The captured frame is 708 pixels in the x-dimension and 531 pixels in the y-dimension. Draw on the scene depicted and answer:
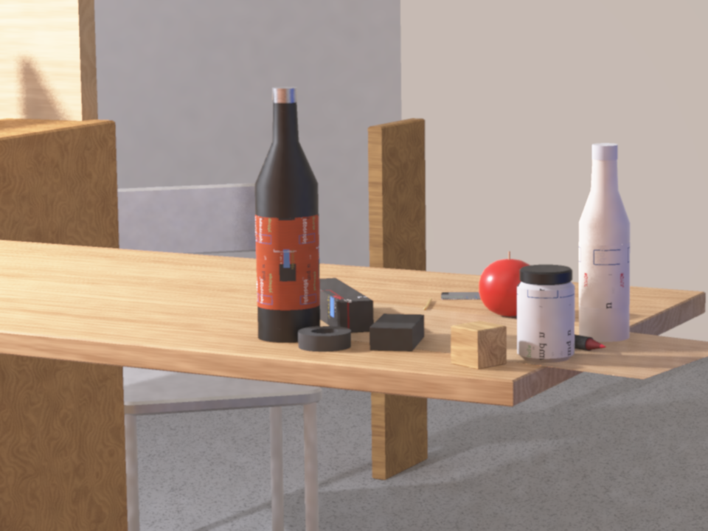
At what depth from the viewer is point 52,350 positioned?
8.790 feet

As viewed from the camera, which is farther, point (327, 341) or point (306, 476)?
point (306, 476)

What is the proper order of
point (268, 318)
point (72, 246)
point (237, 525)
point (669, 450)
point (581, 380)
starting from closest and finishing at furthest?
point (268, 318) → point (72, 246) → point (237, 525) → point (669, 450) → point (581, 380)

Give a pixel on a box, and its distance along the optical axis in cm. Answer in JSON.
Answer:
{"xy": [345, 306], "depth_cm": 265.8}

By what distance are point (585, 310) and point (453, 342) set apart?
209mm

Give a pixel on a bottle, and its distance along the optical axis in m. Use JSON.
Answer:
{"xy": [604, 254], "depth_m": 2.575}

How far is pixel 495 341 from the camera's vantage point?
2457mm

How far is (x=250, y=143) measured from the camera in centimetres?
712.3

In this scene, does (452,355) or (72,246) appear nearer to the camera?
(452,355)

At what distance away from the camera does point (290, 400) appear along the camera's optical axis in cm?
456.8

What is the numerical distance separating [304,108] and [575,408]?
62.01 inches

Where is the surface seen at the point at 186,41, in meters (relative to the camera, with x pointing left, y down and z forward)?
(0.517, -0.693, 6.788)

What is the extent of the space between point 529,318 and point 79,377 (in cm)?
165.1

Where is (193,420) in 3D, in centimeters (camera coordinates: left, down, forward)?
(46.4, 44.7, 635.0)

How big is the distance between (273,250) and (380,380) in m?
0.232

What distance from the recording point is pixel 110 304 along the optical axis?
289.0cm

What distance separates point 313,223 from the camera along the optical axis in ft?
8.544

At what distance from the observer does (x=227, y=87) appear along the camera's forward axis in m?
6.990

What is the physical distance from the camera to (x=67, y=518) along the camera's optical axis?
3957 millimetres
